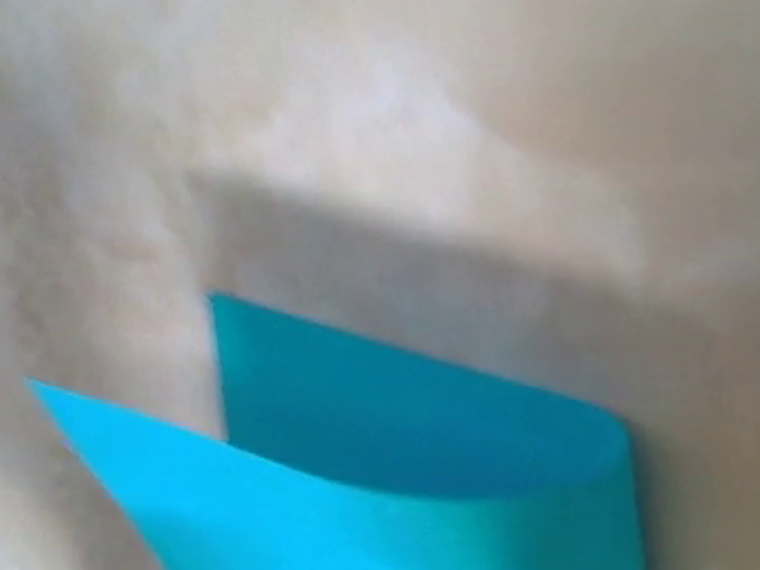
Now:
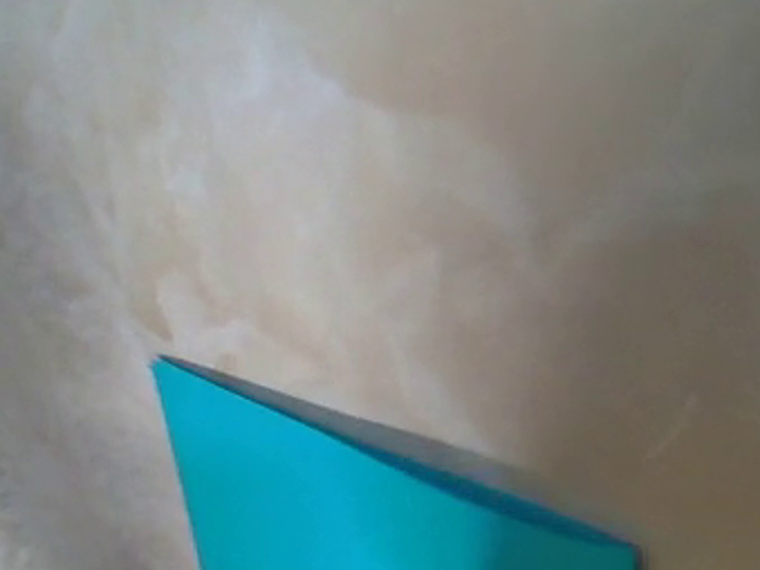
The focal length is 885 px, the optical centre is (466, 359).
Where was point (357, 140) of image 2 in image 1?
[479, 170]
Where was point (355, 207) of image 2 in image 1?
[465, 225]
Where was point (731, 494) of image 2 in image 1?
out of view
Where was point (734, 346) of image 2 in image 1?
out of view
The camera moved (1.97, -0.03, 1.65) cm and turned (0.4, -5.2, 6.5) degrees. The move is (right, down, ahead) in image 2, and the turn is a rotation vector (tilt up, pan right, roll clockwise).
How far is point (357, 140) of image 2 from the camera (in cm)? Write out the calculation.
Match in image 1: (479, 170)
Lens distortion: small
With the camera's turn undone = (479, 170) rotated by (-0.4, 5.2, -6.5) degrees = (538, 171)
Disparity in x = 538 − 357 = 181 px
Pixels from centre = 538 − 466 = 72 px
Depth = (focal length × move right − pixels from centre × move ahead) ÷ disparity = (885 × 1.97 − 72 × 1.65) ÷ 181 = (1743.45 − 118.8) ÷ 181 = 1624.65 ÷ 181 = 9.0 cm
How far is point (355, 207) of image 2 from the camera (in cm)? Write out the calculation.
Match in image 1: (465, 225)
Lens distortion: small
With the camera's turn undone = (465, 225) rotated by (-0.4, 5.2, -6.5) degrees = (530, 227)
Disparity in x = 530 − 355 = 175 px
Pixels from centre = 530 − 466 = 64 px
Depth = (focal length × move right − pixels from centre × move ahead) ÷ disparity = (885 × 1.97 − 64 × 1.65) ÷ 175 = (1743.45 − 105.6) ÷ 175 = 1637.85 ÷ 175 = 9.4 cm
